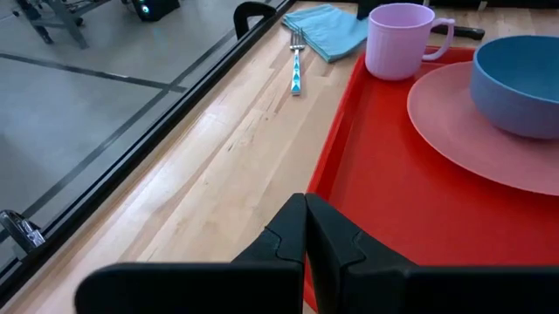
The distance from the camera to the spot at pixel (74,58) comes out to 2.875 metres.
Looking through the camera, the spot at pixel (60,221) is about 0.321 metres away.
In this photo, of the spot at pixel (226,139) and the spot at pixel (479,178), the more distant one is the spot at pixel (226,139).
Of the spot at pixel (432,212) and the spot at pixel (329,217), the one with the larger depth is the spot at pixel (432,212).
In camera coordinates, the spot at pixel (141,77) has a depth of 2.462 metres.
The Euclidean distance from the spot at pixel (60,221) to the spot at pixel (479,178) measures 0.476 metres.
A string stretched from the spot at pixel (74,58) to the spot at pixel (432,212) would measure 3.618 metres.
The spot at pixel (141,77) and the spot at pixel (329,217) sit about 2.786 metres from each other.
